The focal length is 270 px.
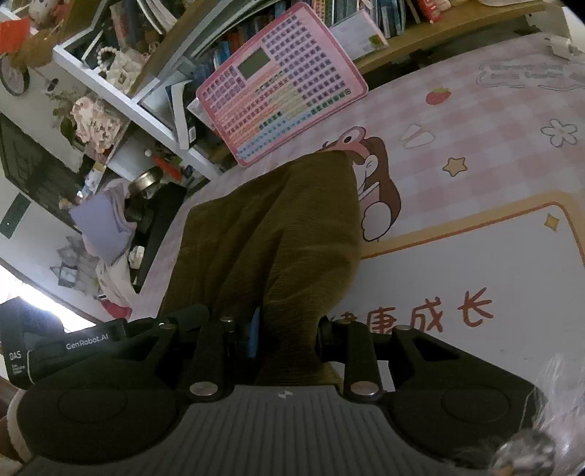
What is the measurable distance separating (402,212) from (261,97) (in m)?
0.374

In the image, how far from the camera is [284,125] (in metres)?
0.482

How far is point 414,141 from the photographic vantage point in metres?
0.267

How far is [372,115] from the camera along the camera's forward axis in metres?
0.350

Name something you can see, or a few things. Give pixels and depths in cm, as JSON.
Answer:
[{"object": "mat", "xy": [377, 190], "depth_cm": 27.1}]

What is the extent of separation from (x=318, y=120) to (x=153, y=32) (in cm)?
42.6

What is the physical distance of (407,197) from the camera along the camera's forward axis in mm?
238

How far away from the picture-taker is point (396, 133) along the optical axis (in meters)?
0.295

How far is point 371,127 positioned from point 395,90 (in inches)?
3.60

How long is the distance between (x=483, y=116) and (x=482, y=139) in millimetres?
41

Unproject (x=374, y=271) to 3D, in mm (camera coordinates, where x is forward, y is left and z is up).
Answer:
(224, -78, -23)

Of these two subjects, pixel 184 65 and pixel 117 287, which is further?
pixel 117 287

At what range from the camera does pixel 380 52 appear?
363 mm

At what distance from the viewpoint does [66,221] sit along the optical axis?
1981 millimetres

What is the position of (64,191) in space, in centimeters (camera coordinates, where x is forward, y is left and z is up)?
(155.4, 164.3, 40.2)

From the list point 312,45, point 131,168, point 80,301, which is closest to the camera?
point 312,45

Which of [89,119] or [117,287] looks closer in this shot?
[89,119]

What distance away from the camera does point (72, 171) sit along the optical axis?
131.4 centimetres
